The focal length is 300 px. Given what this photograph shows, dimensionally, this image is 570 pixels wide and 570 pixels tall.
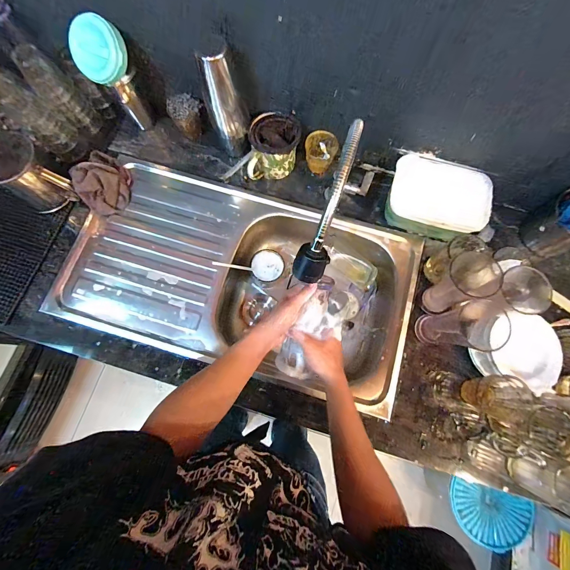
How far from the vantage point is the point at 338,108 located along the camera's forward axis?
605 millimetres

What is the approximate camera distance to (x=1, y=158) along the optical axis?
1.899 ft

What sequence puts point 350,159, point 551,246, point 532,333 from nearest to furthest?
point 350,159 < point 532,333 < point 551,246

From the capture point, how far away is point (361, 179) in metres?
0.63

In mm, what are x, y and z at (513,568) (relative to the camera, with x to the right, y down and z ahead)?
(865, 1071, 1125)

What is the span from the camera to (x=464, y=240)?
610 mm

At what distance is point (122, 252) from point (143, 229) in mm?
70

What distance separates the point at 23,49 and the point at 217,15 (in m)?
0.40

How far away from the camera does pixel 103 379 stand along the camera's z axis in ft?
4.58

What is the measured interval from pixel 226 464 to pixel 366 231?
562 millimetres

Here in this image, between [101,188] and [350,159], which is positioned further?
[101,188]

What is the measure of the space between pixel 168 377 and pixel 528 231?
847mm

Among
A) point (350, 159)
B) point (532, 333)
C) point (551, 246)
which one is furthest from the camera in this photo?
point (551, 246)

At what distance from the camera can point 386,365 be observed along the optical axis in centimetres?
60.6

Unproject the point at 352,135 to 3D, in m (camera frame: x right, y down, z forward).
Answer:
(0.091, -0.201, 0.400)

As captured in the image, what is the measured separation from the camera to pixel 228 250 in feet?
2.26

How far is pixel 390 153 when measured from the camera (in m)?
0.67

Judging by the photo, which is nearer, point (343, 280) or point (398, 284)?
point (398, 284)

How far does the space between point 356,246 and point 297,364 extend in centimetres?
35.5

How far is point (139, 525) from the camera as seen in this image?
0.818ft

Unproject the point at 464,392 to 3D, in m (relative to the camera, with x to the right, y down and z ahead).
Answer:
(0.354, 0.212, 0.586)

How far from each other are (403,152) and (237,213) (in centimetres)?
39.2

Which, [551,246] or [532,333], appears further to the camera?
[551,246]
